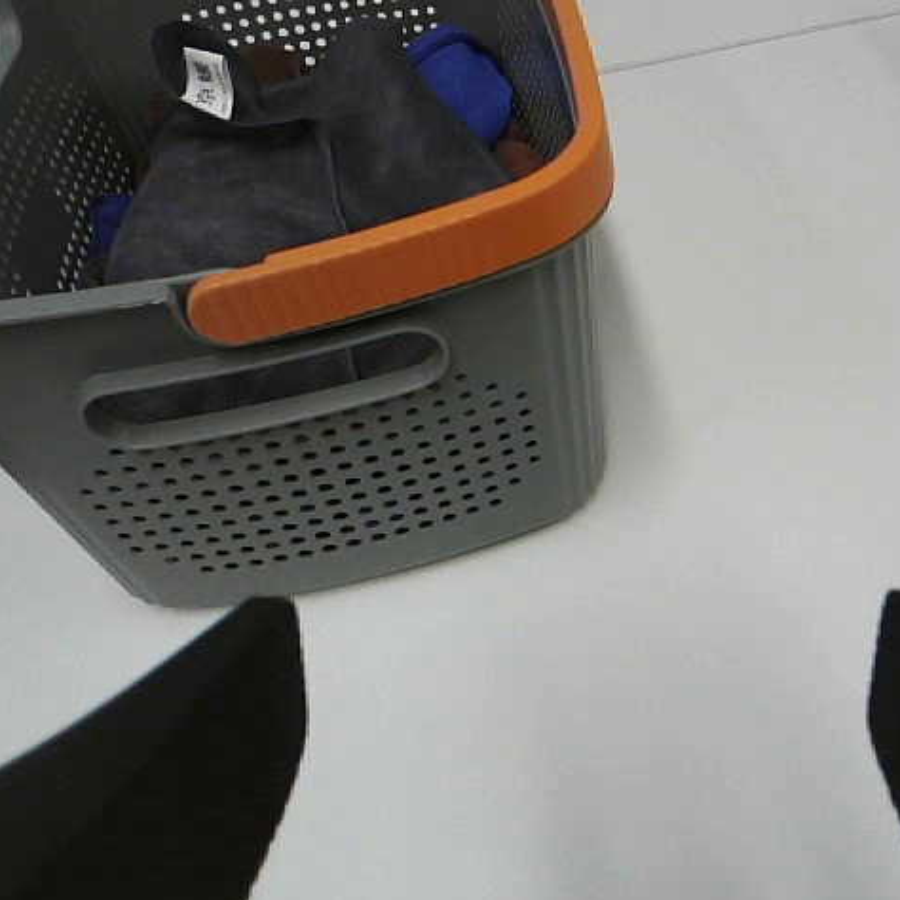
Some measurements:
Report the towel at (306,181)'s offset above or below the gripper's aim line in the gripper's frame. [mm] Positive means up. 12
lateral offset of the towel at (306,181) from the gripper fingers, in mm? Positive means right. -139
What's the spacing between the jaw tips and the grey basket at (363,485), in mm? 265
